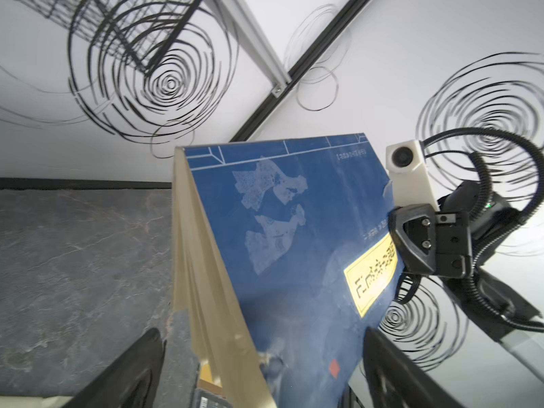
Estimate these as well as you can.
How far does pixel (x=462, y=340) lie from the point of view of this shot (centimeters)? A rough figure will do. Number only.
59

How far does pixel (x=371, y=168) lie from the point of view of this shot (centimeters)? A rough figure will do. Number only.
22

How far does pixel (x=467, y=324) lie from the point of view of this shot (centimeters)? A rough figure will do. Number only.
59

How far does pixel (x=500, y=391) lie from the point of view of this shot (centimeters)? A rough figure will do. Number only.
57

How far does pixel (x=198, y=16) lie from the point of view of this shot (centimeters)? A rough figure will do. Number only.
39

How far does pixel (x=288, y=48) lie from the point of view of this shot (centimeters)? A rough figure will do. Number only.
59

